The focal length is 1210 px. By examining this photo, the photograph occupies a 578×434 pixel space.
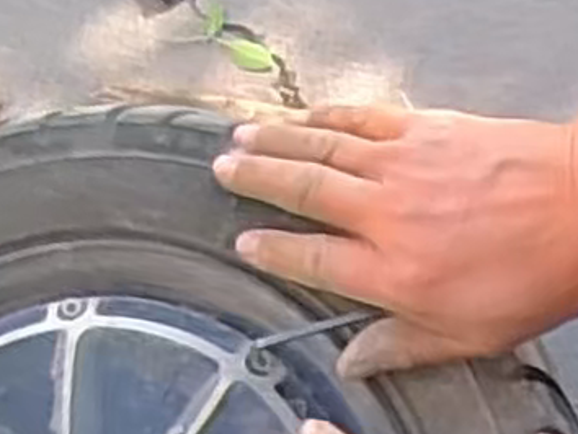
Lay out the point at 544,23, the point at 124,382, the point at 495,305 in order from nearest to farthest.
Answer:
the point at 495,305 → the point at 124,382 → the point at 544,23

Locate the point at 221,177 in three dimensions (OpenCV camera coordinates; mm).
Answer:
(-28, -16, 496)

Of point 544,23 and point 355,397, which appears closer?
point 355,397

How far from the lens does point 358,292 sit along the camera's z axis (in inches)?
18.09

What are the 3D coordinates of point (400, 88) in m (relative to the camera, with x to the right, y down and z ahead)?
(0.067, -0.077, 0.719)

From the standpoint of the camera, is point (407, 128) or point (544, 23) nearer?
point (407, 128)

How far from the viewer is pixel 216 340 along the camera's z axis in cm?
49.5

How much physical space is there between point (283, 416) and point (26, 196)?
141mm

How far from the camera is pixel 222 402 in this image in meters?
0.48

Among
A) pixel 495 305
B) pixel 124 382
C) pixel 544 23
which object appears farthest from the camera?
pixel 544 23

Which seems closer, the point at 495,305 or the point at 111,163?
the point at 495,305

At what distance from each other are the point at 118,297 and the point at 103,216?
3.5 cm

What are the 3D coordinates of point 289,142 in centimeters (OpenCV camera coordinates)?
(0.0, -3.0, 48.3)

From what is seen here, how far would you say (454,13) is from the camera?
0.74 m

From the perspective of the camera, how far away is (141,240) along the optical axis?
0.51 metres

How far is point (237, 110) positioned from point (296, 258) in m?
0.16

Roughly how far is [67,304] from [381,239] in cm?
14.2

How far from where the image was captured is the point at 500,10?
2.415 feet

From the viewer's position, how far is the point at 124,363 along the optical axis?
0.49m

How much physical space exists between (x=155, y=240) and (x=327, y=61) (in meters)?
0.26

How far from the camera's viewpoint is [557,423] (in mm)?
469

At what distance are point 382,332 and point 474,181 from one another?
0.223 feet

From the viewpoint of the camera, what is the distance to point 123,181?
1.659ft
